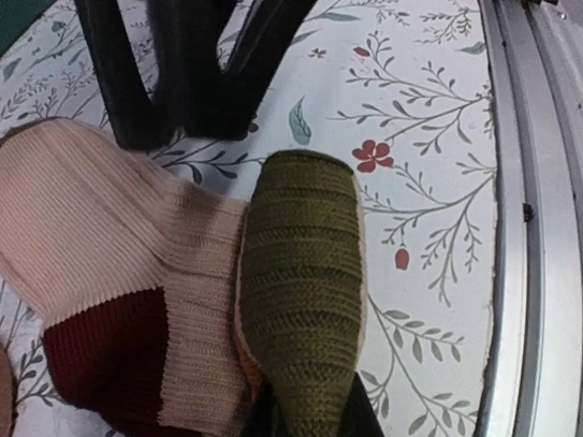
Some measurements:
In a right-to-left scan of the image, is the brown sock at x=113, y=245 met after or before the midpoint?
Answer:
after
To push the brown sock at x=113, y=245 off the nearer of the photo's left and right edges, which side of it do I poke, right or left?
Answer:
right
